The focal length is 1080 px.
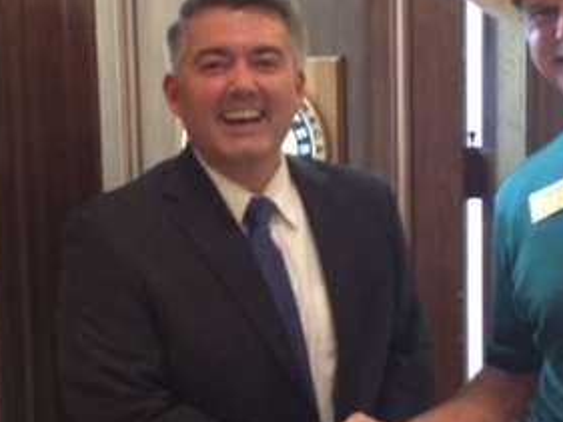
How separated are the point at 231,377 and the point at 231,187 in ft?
0.76

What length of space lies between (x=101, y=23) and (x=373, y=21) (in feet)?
2.13

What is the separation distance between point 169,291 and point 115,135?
1263 mm

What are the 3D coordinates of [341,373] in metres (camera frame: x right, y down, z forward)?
(0.07, 0.20, 1.32)

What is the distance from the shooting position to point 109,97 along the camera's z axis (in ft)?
7.83

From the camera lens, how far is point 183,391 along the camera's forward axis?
4.03 ft

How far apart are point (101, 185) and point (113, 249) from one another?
28 centimetres

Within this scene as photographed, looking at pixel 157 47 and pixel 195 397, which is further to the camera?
pixel 157 47

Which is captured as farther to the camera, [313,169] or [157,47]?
[157,47]

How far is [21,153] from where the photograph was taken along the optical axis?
1.36 m

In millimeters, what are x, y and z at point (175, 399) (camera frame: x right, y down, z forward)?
(-118, 211, 1231)

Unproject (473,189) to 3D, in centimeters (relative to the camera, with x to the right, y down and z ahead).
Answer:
(37, -4, 208)

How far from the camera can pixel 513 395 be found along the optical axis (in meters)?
1.55

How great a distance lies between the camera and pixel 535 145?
196 centimetres

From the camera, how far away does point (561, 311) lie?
135cm

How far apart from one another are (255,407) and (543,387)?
449 millimetres

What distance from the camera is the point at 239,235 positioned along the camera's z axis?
126cm

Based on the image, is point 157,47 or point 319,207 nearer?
point 319,207

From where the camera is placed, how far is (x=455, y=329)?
6.97 feet

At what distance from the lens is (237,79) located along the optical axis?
1.26 meters

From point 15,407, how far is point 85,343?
258mm
